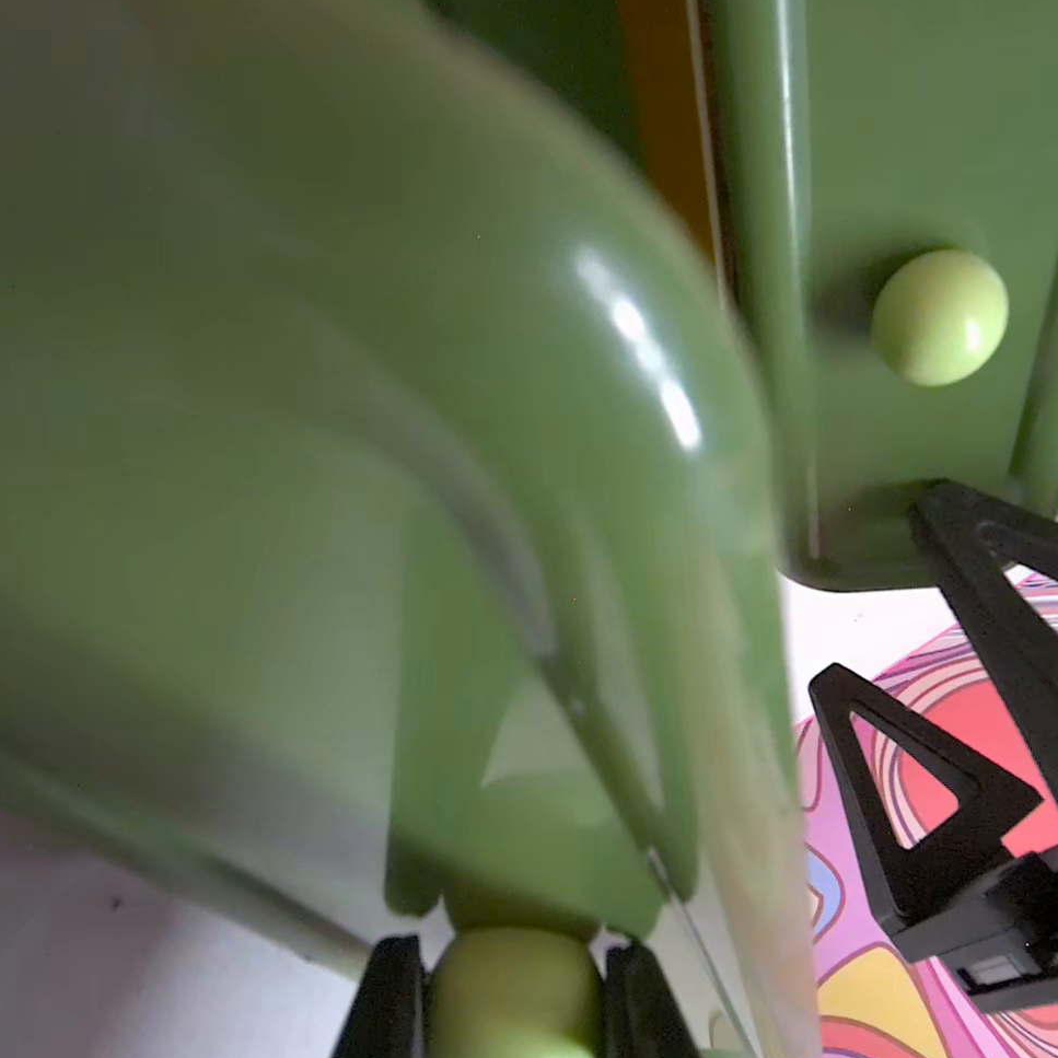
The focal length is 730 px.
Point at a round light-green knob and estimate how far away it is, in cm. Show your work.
Pixel: (939, 318)
Endpoints: (896, 271), (985, 360)
Span in pixels = sqrt((985 - 896)^2 + (360 - 271)^2) = 126 px
True span ≈ 2.3 cm
Depth = focal length * true span / span in pixels = 730 * 2.3 / 126 = 13.3 cm
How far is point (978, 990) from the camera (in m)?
0.209
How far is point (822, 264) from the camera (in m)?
0.143
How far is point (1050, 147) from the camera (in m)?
0.123
